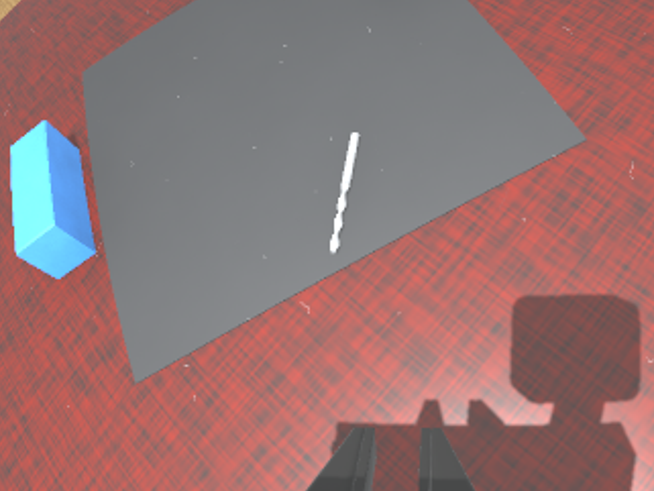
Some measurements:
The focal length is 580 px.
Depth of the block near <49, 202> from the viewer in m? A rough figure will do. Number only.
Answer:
0.31
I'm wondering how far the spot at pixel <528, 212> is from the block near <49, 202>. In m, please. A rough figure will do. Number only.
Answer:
0.26
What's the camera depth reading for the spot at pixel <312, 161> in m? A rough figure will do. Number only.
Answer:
0.31
